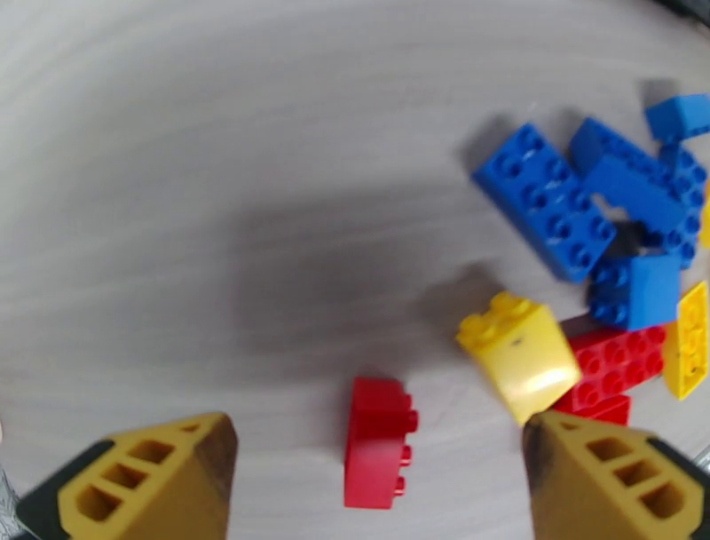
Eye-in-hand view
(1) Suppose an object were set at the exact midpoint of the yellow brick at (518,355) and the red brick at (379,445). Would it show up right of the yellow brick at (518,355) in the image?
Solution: no
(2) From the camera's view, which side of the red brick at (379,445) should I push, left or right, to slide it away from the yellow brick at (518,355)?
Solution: right
